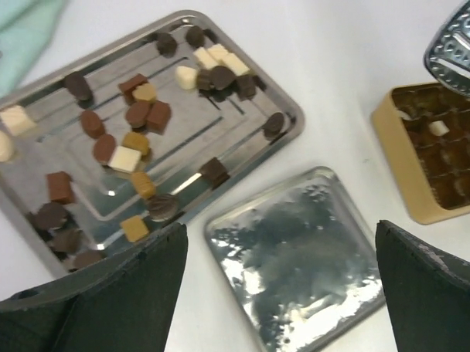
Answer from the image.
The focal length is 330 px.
(1) What lateral correction lines the TCP up with the chocolate @ [90, 119]? Answer in a sentence.
Solution: I'd say 0.227 metres left.
(2) How far left/right must the TCP travel to sit in line with the cream cube @ [126, 157]? Answer in a sentence.
Solution: My estimate is 0.178 metres left.
(3) How much further along its pointing direction must the tool tip go to reach the level of the cream cube @ [126, 157]? Tell me briefly.
Solution: Approx. 0.187 metres.
